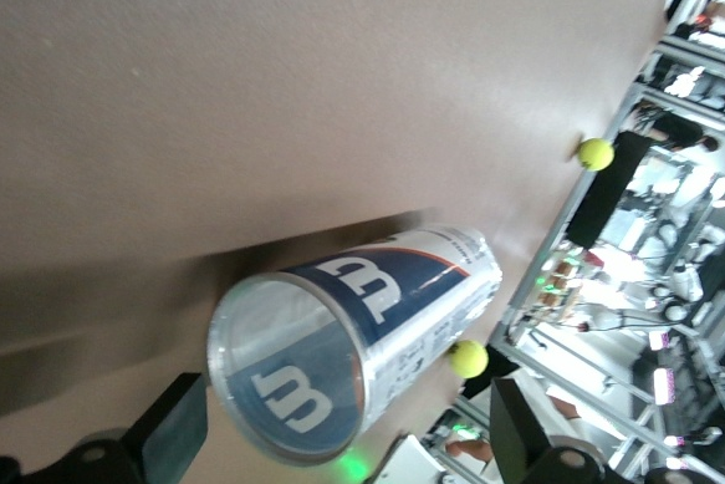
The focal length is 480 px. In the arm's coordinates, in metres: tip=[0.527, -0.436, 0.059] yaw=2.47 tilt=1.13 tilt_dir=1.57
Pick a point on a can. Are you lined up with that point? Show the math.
Can: pixel (318, 341)
Where the gripper would land, going straight down: (227, 311)
Offset right in the picture ≈ 0.016 m
Offset up in the picture ≈ -0.013 m
Picture right, in the arm's axes = (cos(yaw), sin(yaw)) = (cos(2.47), sin(2.47)) = (-0.783, 0.622)
Picture up, in the arm's axes = (-sin(yaw), cos(yaw)) = (-0.622, -0.783)
Move = offset right · picture right + offset up · picture up = 0.016 · (-0.783, 0.622) + (-0.013) · (-0.622, -0.783) = (-0.004, 0.020) m
Goal = tip + move = (0.527, -0.436) + (-0.004, 0.020) = (0.523, -0.416) m
Distance to move = √((-0.004)² + 0.020²) = 0.02040 m
Lined up (within 0.02 m)? 0.02040 ≥ 0.02, so no
